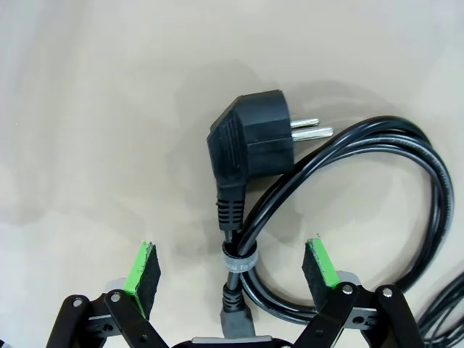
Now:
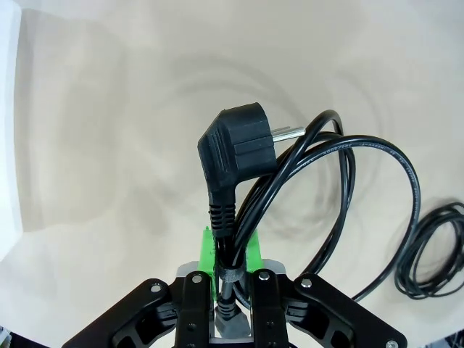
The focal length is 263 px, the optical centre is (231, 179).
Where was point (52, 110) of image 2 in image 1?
out of view
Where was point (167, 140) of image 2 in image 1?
[131, 125]
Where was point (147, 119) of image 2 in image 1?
[103, 87]
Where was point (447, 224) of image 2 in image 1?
out of view
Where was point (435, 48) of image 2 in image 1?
out of view
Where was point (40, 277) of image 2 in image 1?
out of view
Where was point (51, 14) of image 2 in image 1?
out of view
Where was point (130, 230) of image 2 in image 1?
[72, 251]
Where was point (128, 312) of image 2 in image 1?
on the gripper
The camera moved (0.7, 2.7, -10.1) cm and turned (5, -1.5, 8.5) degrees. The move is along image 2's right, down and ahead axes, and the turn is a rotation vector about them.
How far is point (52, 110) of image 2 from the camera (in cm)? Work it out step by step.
Match in image 1: out of view, so can't triangulate
Depth by eye ≈ 22.0 cm
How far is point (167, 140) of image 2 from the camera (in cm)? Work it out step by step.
Match in image 1: (131, 125)
Lens distortion: too large to triangulate
Depth by eye ≈ 23.3 cm
